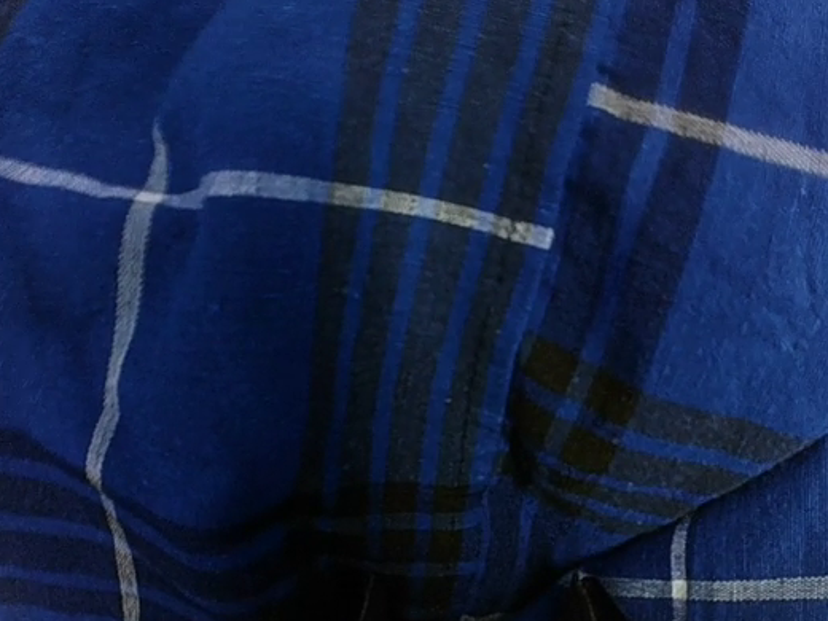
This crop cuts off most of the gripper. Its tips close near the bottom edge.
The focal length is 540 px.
The navy plaid shirt located at <496, 276> is located sixty-four millimetres from the end effector's fingertips.
